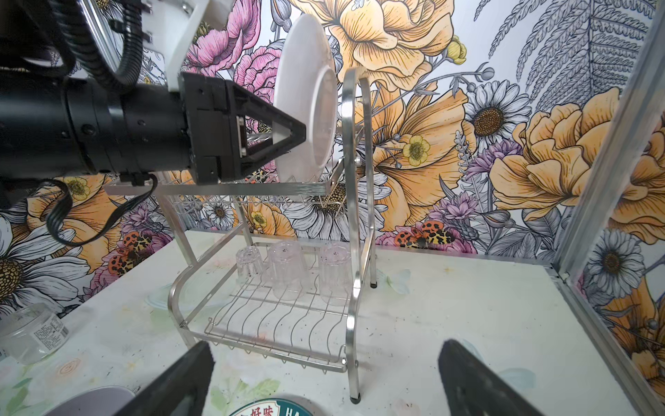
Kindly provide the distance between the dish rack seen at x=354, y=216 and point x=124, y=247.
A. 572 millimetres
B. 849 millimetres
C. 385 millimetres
B.
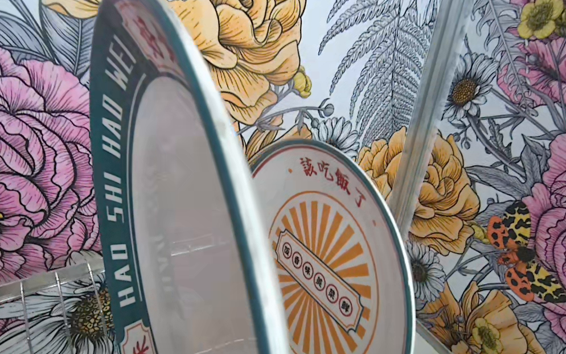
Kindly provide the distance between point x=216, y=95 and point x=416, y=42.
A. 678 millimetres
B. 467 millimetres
A.
